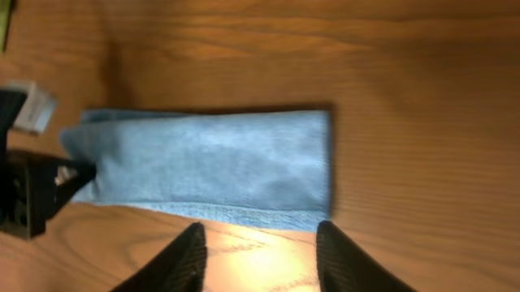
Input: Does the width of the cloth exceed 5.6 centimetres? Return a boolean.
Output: True
